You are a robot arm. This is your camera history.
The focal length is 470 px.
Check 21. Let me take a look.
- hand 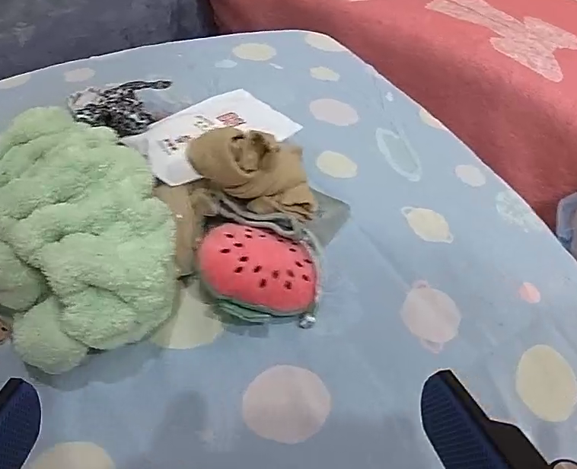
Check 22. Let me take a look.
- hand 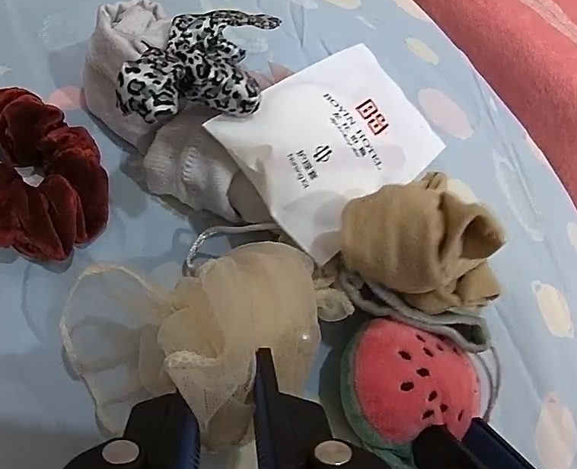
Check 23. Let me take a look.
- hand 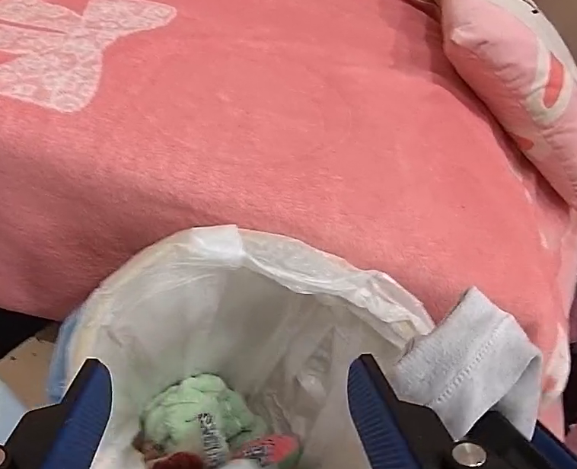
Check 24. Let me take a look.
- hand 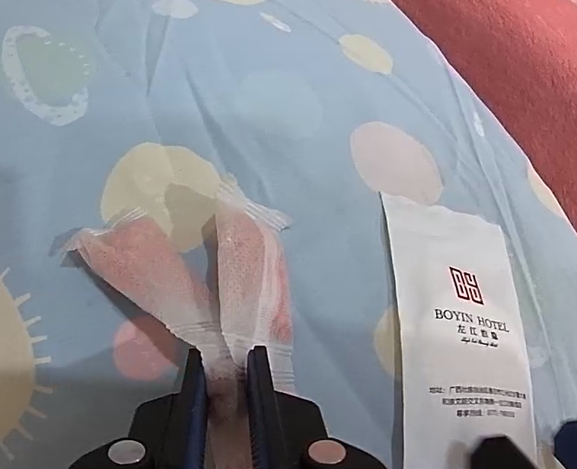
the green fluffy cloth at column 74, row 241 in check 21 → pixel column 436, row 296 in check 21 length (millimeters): 223
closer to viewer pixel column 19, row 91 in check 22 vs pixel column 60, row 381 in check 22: pixel column 60, row 381 in check 22
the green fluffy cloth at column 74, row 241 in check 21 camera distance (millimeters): 200
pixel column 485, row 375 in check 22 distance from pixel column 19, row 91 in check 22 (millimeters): 250
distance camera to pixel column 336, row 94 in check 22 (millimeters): 196
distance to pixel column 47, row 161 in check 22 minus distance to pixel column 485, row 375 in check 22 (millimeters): -46
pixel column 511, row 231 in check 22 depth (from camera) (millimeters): 276
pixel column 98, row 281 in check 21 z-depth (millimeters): 198
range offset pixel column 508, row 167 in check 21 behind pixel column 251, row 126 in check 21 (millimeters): 206
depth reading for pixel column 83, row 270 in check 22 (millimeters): 166
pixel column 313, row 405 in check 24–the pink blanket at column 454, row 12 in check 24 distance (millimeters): 327
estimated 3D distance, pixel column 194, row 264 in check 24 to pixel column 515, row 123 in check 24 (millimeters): 305
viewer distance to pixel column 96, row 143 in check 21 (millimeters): 233
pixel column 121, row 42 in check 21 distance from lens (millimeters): 672
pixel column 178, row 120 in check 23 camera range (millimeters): 377
